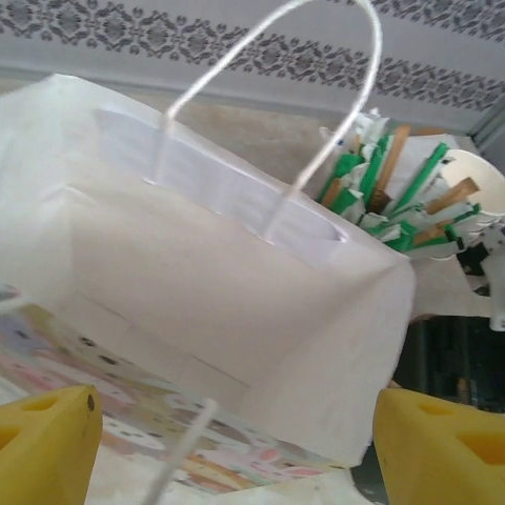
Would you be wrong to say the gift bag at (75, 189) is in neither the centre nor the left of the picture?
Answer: Yes.
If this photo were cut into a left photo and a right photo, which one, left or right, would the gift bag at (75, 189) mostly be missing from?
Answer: Right.
